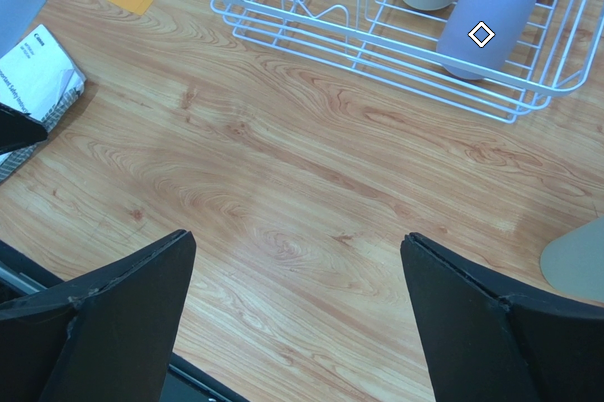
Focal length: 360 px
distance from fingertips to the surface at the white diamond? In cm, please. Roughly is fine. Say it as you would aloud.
thirty-three centimetres
